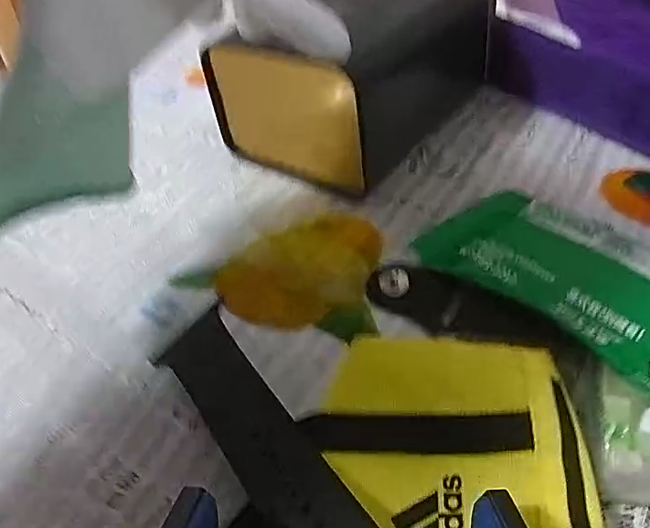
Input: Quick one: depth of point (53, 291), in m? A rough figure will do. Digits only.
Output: 0.21
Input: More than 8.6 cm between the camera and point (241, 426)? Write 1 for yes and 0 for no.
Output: 1
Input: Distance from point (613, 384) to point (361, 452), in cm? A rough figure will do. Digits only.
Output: 7
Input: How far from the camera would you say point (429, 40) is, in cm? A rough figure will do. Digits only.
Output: 21
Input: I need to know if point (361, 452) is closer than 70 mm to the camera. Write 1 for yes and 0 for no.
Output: 0
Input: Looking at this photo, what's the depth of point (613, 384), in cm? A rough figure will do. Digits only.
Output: 14
